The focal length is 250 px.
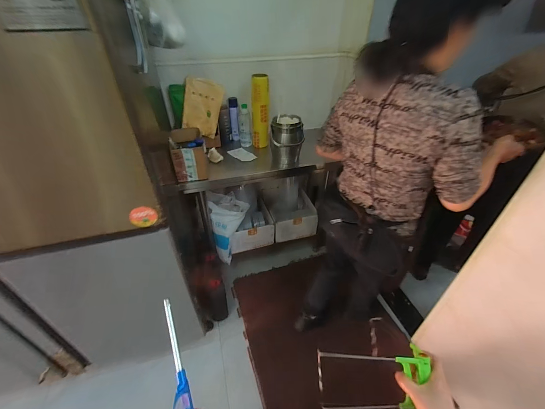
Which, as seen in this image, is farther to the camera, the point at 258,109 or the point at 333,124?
the point at 258,109

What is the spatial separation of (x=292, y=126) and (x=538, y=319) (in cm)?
108.5

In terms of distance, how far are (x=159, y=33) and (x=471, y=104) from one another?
87.0cm

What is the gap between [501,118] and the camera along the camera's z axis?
87.9 centimetres

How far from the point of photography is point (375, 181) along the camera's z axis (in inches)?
29.35

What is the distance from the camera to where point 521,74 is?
3.530ft

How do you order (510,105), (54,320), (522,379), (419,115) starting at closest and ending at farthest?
(419,115) < (522,379) < (54,320) < (510,105)

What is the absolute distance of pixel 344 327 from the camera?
124.9cm

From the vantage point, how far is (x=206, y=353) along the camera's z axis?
4.271ft

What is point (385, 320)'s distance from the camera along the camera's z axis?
1302mm

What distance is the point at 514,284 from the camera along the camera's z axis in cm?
80.8

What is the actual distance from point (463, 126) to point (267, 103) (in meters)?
0.904

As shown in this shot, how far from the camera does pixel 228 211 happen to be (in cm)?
137.4

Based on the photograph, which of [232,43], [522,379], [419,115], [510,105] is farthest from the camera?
[232,43]

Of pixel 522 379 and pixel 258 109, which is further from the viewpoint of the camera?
pixel 258 109

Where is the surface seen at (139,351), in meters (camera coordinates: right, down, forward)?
(-0.670, 0.742, 1.275)

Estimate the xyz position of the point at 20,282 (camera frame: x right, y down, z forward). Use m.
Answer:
(-0.827, 0.256, 0.828)

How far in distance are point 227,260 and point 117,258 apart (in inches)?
22.84

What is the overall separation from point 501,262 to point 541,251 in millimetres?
128

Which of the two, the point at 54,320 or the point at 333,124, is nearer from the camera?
the point at 333,124

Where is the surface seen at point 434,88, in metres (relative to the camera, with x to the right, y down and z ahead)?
(0.378, -0.272, 0.588)

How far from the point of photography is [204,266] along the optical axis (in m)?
1.397

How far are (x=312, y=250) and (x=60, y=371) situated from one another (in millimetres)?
1470
